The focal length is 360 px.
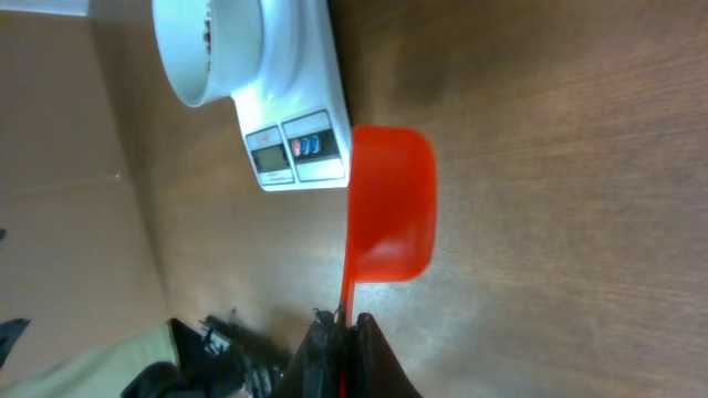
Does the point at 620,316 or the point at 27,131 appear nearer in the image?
the point at 620,316

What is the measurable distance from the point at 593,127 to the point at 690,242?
0.062 m

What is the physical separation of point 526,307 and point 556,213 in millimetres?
62

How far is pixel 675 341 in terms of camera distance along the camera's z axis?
0.161 meters

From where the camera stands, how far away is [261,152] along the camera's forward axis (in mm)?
363

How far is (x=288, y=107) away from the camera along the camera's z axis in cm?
30.4

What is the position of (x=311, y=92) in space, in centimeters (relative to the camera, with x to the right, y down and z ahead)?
(-3.0, -8.2, 27.6)

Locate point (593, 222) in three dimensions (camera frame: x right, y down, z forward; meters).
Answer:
(0.119, 0.012, 0.175)

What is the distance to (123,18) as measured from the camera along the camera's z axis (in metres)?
0.687

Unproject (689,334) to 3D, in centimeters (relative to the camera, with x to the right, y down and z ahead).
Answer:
(14.9, 6.0, 15.7)

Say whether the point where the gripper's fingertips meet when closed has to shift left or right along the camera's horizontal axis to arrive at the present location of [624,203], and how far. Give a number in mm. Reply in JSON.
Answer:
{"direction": "right", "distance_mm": 126}

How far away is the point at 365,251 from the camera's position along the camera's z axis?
0.330ft

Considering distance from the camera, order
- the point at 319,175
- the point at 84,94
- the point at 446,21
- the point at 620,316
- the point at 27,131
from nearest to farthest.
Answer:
the point at 620,316 → the point at 446,21 → the point at 319,175 → the point at 27,131 → the point at 84,94

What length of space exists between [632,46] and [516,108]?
0.053 metres

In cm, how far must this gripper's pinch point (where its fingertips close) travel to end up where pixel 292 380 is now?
3.6

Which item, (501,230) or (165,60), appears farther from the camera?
(165,60)

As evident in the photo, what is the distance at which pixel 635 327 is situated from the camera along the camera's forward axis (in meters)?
0.172

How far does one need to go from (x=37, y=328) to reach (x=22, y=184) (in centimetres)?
33.3

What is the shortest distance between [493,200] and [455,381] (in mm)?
147

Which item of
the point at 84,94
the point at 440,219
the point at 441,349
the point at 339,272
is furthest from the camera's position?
the point at 84,94

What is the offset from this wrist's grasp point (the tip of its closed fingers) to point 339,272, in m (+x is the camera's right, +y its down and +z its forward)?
(-0.011, 0.036, 0.251)

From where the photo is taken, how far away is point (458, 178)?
0.225m

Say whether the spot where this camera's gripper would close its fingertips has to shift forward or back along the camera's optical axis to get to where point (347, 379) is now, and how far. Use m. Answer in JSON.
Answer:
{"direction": "back", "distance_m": 0.018}

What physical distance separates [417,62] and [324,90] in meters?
0.073

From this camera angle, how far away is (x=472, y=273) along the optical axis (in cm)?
23.3

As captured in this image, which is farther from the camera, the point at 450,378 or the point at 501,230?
the point at 450,378

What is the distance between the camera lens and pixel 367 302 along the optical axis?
32.2cm
